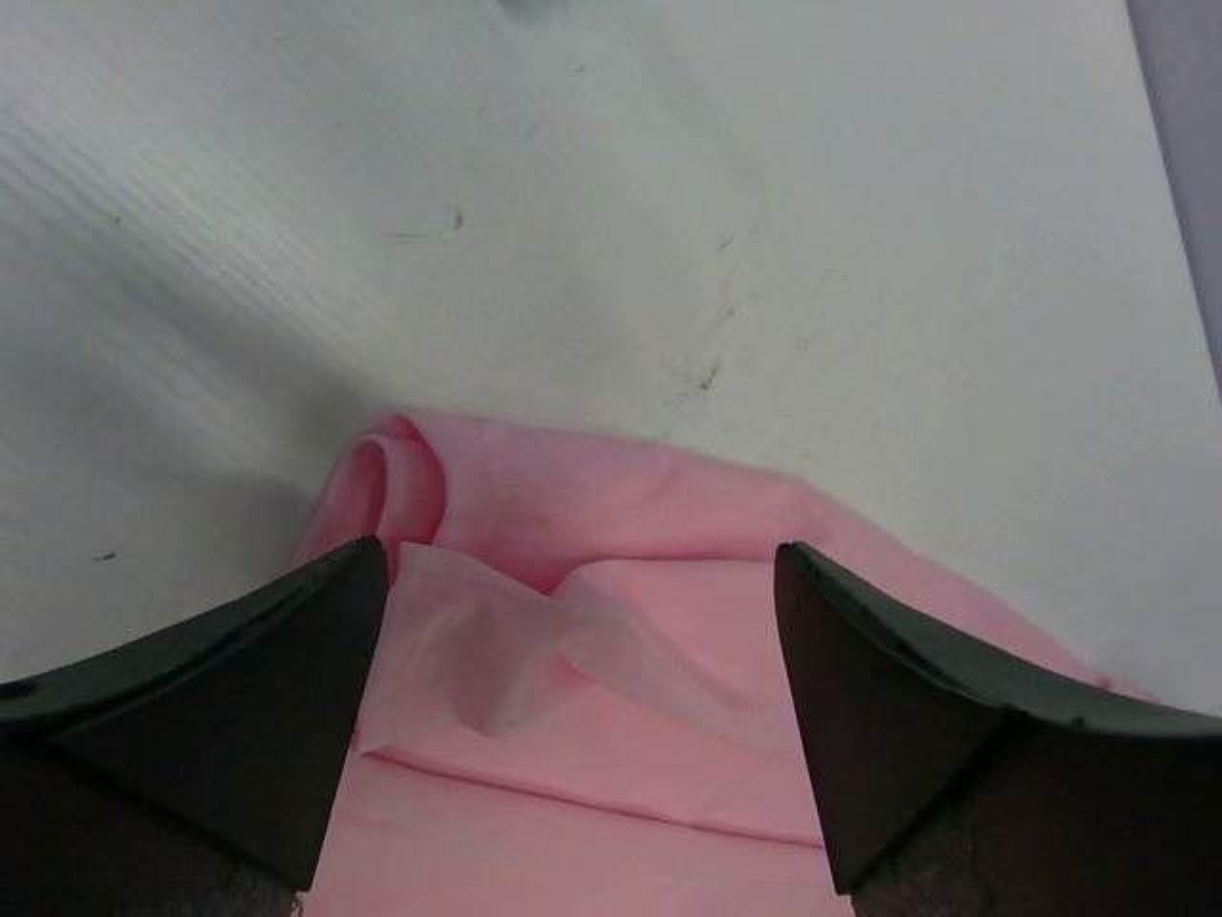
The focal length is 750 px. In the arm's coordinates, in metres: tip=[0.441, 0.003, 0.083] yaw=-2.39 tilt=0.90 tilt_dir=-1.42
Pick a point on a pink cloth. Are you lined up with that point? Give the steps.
Pink cloth: at (575, 746)
Going straight down, the gripper lands at: (472, 503)
Error right in the image ≈ 0.041 m
Error up in the image ≈ -0.088 m
Image right, in the arm's axes = (cos(yaw), sin(yaw)) = (cos(-2.39), sin(-2.39)) = (-0.731, -0.683)
Image up, in the arm's axes = (-sin(yaw), cos(yaw)) = (0.683, -0.731)
Move = error right × image right + error up × image up = 0.041 × (-0.731, -0.683) + (-0.088) × (0.683, -0.731) = (-0.090, 0.036) m
Target = tip + move = (0.441, 0.003) + (-0.090, 0.036) = (0.351, 0.039) m
Length of the move = √((-0.090)² + 0.036²) = 0.097 m
Lined up (within 0.02 m)? 0.097 ≥ 0.02, so no
